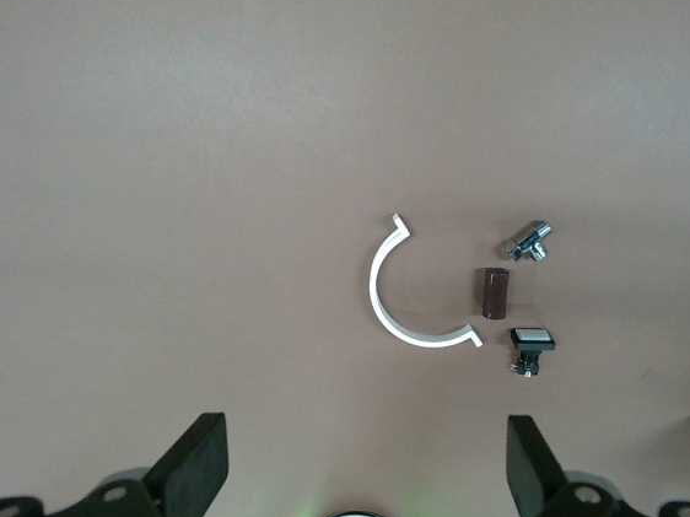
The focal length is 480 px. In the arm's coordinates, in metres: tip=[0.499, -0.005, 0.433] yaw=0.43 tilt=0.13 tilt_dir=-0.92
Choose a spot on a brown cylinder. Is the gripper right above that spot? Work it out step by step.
Brown cylinder: at (495, 287)
Where the gripper would land: (378, 237)
Error right in the picture ~ 0.143 m
Error up in the picture ~ -0.063 m
Picture right, in the arm's axes = (cos(yaw), sin(yaw)) = (cos(0.43), sin(0.43)) = (0.909, 0.417)
Picture up, in the arm's axes = (-sin(yaw), cos(yaw)) = (-0.417, 0.909)
Move = error right * picture right + error up * picture up = 0.143 * (0.909, 0.417) + (-0.063) * (-0.417, 0.909) = (0.156, 0.002) m
New position = tip + move = (0.499, -0.005) + (0.156, 0.002) = (0.655, -0.003) m
Distance to move = sqrt(0.156**2 + 0.002**2) = 0.156 m
Lined up (within 0.02 m)? 0.156 >= 0.02, so no
